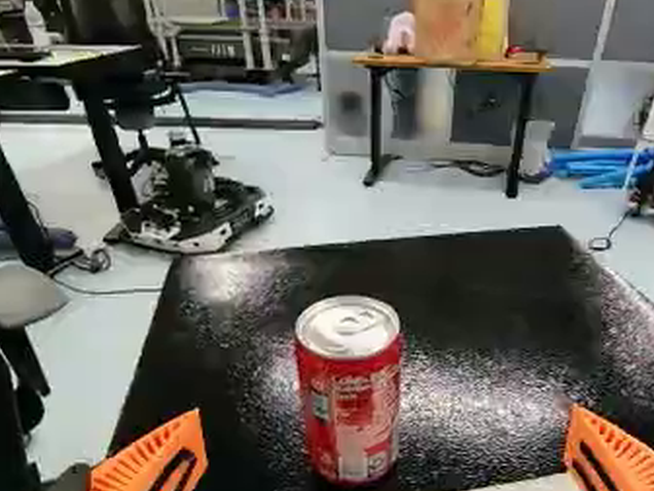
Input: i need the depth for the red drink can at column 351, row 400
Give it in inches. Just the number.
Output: 9.0
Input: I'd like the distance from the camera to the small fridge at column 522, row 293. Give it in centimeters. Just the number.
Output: 43.8
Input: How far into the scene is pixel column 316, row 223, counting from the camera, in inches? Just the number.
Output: 103.0
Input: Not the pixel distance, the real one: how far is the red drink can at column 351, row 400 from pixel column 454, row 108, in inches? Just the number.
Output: 130.2
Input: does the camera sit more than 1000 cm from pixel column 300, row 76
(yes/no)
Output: no
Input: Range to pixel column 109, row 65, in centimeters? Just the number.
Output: 210.1
